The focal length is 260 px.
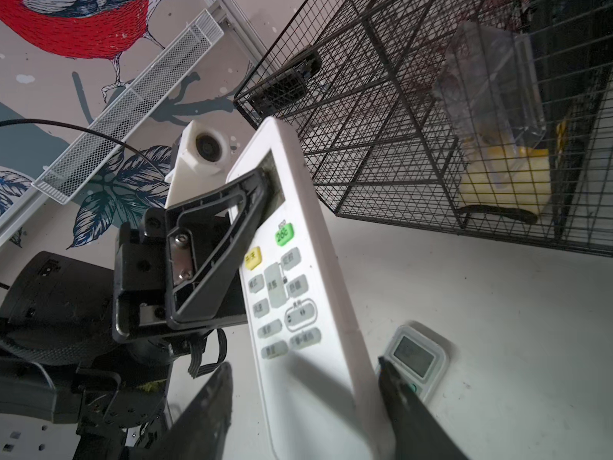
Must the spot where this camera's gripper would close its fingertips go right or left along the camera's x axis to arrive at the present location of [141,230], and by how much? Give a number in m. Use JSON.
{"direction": "left", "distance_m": 0.096}

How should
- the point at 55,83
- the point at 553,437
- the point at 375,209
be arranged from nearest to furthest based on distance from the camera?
1. the point at 553,437
2. the point at 375,209
3. the point at 55,83

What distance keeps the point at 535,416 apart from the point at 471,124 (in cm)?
21.4

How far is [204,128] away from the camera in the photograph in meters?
0.198

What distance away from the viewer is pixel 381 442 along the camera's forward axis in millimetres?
73

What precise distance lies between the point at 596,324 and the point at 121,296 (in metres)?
0.336

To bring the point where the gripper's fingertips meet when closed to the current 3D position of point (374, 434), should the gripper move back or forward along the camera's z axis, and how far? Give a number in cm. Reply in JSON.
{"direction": "back", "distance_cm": 2.2}

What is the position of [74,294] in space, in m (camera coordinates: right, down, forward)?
(-0.158, 0.041, 0.175)

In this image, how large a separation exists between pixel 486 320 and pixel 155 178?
675 mm

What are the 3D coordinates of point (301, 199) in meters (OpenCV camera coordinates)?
(-0.002, -0.011, 0.099)

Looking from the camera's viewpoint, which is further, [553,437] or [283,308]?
[553,437]

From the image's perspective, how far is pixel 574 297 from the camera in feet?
0.723

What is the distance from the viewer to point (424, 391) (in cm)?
23.7

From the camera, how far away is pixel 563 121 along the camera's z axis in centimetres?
21.3

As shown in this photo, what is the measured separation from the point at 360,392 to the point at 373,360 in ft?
0.811

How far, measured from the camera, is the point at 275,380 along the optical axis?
0.338 feet

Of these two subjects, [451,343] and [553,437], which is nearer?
[553,437]

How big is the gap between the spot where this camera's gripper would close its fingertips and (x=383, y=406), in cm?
2.9

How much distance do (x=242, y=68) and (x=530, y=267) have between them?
2.403 ft

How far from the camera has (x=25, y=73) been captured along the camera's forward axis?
0.467 metres

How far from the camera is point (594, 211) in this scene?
241mm

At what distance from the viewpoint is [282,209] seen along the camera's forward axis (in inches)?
4.20

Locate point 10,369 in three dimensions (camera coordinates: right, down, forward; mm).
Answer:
(-217, 95, 189)

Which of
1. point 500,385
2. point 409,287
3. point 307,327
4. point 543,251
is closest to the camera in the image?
point 307,327

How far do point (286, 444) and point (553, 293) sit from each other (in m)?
0.266

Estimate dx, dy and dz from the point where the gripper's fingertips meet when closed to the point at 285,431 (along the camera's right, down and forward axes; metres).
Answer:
(-0.007, 0.021, 0.002)

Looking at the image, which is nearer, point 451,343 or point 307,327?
point 307,327
